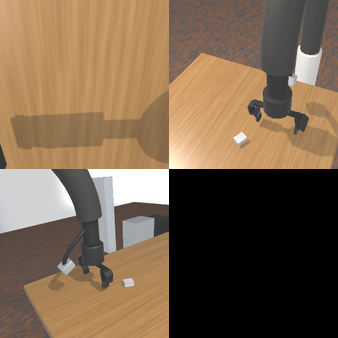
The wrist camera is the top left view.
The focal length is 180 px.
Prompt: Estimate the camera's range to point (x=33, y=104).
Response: The depth is 0.111 metres.

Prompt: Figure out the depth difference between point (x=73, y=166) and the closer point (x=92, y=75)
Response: 0.037 metres farther.

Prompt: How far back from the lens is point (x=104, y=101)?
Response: Estimated at 0.110 metres.

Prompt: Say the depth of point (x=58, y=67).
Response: 0.100 metres or so.

